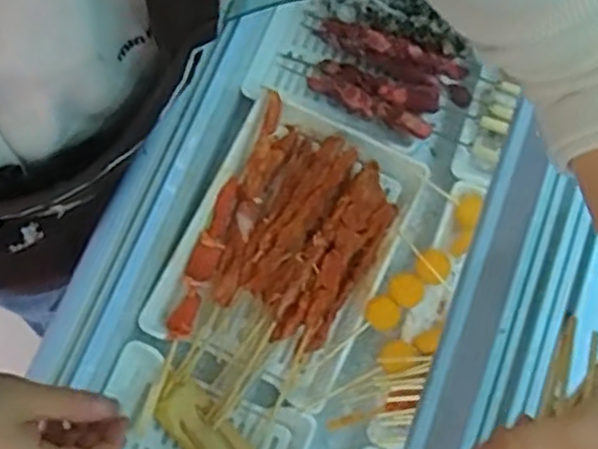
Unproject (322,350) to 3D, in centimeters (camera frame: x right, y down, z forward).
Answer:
(2.4, 12.8, 73.3)

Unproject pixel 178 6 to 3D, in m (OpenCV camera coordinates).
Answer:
(-0.043, -0.078, 0.259)

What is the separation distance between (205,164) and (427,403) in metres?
0.409

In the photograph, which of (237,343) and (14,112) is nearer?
(14,112)

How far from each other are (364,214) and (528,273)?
30.2 centimetres

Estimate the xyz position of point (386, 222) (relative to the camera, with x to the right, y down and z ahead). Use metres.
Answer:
(0.093, -0.003, 0.774)

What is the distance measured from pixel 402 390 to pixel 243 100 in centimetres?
36.6

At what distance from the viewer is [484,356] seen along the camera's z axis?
461 mm

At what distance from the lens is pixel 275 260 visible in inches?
29.16

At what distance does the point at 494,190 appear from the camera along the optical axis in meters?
0.512

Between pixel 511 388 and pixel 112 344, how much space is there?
15.65 inches

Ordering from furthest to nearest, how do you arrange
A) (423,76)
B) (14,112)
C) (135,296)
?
(423,76), (135,296), (14,112)

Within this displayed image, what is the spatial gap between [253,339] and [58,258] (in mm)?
221

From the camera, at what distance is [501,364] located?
1.498 ft

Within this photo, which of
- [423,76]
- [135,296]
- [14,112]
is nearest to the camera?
[14,112]

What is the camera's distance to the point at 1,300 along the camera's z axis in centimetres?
92.4

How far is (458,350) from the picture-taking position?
474mm

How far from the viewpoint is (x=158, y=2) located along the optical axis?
9.89 inches

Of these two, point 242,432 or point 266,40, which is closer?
point 242,432

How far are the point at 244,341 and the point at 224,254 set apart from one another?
0.303 ft

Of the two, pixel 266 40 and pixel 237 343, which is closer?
pixel 237 343

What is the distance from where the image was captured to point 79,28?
244 mm

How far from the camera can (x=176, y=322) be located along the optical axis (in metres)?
0.735
